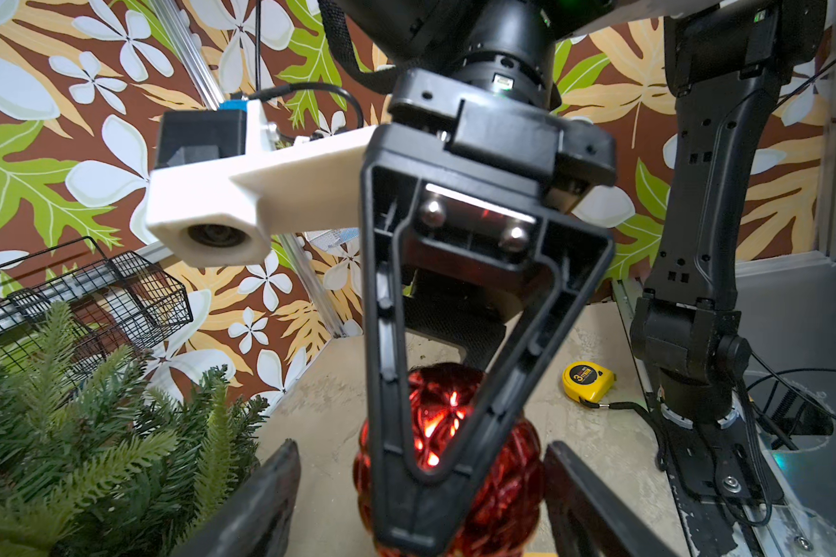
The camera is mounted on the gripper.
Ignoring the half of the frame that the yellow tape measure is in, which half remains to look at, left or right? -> Left.
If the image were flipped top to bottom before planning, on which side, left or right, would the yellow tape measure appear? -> Right.
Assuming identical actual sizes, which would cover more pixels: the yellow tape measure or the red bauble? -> The red bauble.
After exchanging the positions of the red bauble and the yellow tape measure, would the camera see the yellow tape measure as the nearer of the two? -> Yes.
